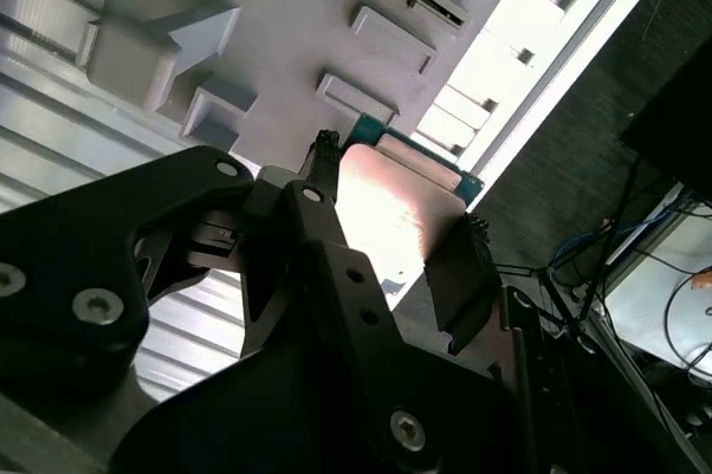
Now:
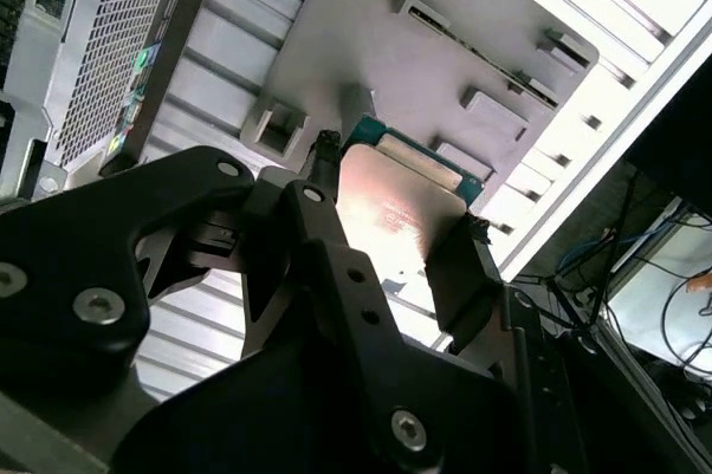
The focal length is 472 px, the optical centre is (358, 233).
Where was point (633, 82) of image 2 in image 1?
[571, 1]
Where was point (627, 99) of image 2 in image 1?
[563, 26]
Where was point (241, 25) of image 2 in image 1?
out of view
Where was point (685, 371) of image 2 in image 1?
[690, 374]
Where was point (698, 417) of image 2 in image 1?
[704, 424]
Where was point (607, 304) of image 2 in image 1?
[603, 299]
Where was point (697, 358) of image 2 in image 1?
[703, 361]
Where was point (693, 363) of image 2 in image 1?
[699, 366]
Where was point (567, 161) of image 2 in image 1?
[494, 105]
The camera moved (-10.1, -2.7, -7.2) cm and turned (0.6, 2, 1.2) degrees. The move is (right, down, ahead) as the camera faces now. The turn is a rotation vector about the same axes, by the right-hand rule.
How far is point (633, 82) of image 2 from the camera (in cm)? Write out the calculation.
Match in image 1: (571, 1)
Lens distortion: small
Corrected for the turn = (571, 1) rotated by (-0.6, -2, -1.2) degrees = (546, 6)
Parallax in x = 546 - 633 = -87 px
Pixels from centre = 546 - 358 = 188 px
Depth = (focal length * move right - pixels from centre * move ahead) / parallax = (472 * (-10.1) - 188 * (-7.2)) / (-87) = (-4767.2 - (-1353.6)) / (-87) = -3413.6 / (-87) = 39.2 cm
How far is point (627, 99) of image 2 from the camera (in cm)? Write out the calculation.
Match in image 1: (563, 26)
Lens distortion: small
Corrected for the turn = (563, 26) rotated by (-0.6, -2, -1.2) degrees = (539, 31)
Parallax in x = 539 - 627 = -88 px
Pixels from centre = 539 - 358 = 181 px
Depth = (focal length * move right - pixels from centre * move ahead) / parallax = (472 * (-10.1) - 181 * (-7.2)) / (-88) = (-4767.2 - (-1303.2)) / (-88) = -3464 / (-88) = 39.4 cm
